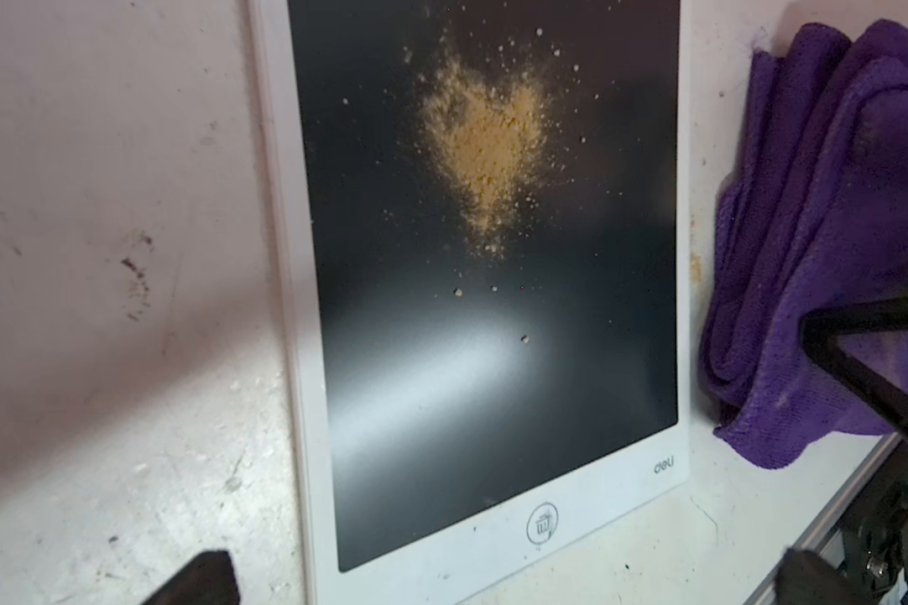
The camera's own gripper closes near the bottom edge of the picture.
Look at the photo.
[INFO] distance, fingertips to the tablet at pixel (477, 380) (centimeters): 8
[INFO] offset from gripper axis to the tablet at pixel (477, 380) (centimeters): left by 1 / down by 2
